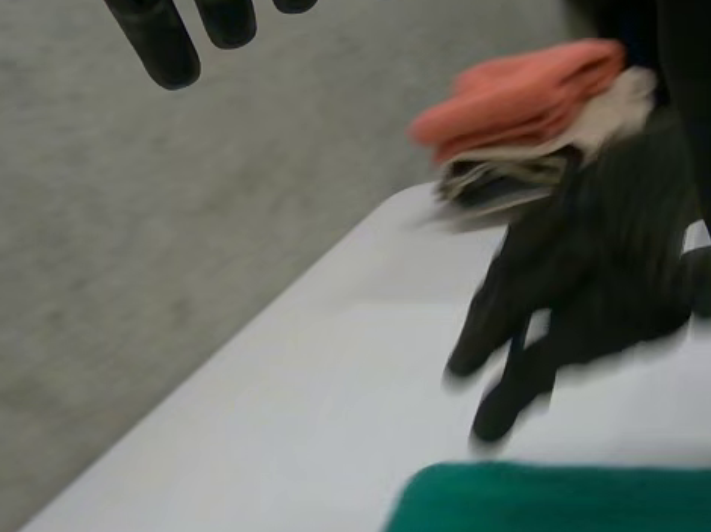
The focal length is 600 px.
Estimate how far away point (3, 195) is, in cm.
60.2
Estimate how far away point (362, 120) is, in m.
1.011
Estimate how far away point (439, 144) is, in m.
0.707
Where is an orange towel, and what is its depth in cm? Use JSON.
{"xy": [516, 100], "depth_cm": 61.1}
